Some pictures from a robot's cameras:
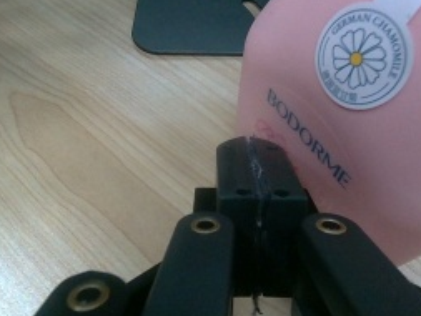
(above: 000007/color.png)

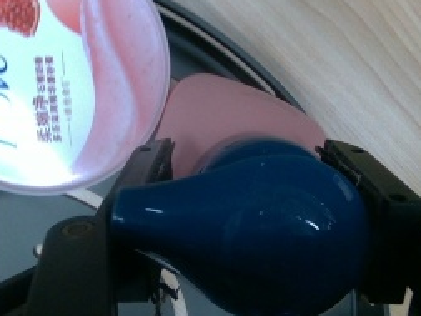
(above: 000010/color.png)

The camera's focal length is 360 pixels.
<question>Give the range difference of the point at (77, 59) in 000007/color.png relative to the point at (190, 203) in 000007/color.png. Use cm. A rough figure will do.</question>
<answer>4</answer>
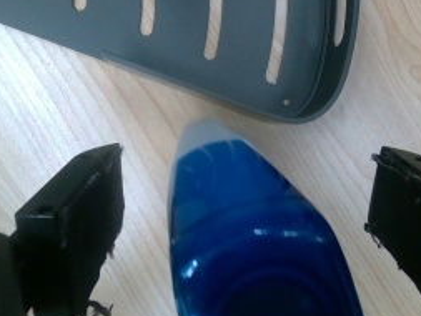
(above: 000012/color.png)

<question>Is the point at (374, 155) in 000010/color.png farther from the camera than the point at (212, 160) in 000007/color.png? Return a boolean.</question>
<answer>True</answer>
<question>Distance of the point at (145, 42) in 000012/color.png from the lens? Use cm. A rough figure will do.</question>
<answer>22</answer>
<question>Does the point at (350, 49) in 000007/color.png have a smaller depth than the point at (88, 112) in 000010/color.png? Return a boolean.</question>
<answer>True</answer>
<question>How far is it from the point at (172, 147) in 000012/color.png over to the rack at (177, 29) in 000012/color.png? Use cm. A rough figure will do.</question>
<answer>7</answer>
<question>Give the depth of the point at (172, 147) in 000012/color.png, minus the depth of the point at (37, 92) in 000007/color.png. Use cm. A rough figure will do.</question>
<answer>6</answer>
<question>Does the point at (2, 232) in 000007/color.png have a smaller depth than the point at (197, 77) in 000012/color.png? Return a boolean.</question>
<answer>True</answer>
